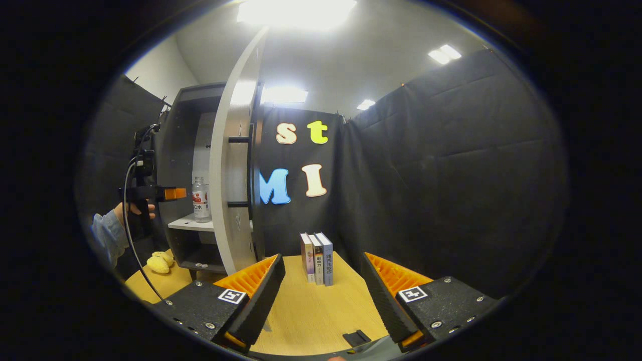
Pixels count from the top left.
Q1. For the log: distance between the bottle at (200, 199) and point (378, 245)? Tell me briefly.
A1. 1.026m or so.

Q2. In terms of depth, which comes first from the camera: point (229, 86) or point (205, 217)? Answer in a sentence.
A2. Point (229, 86) is closer to the camera.

Q3. Quick sanity check: the bottle at (200, 199) more than 0.4m out from the camera?
A3. yes

